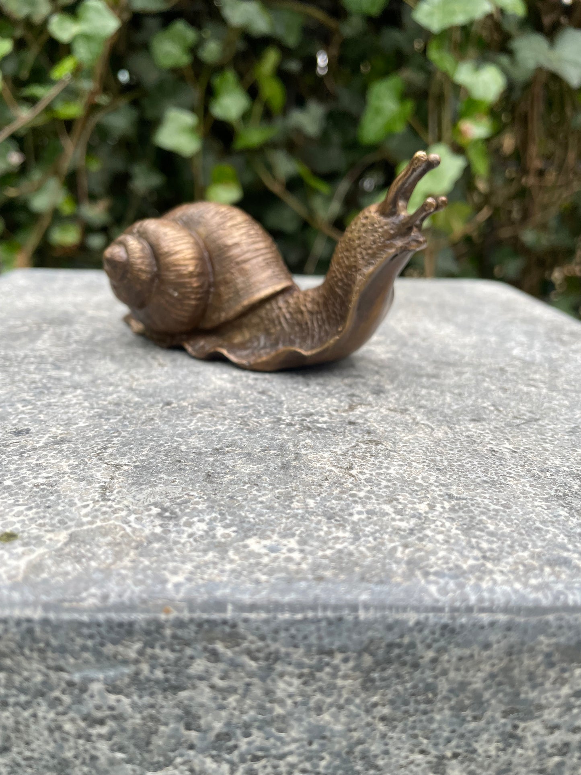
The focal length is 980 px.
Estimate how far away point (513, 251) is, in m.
0.74
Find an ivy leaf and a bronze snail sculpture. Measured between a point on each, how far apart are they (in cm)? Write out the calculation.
Ivy leaf: pixel (384, 111), depth ≈ 60.4 cm
Bronze snail sculpture: pixel (253, 281), depth ≈ 41.2 cm
Offset across the image ≈ 14.6 cm
Depth offset = 60.4 - 41.2 = 19.2 cm
Total distance = √(offset across the image² + depth offset²) = √(14.6² + 19.2²) = 24.1 cm
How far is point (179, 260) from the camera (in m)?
0.41
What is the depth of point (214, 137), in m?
0.67
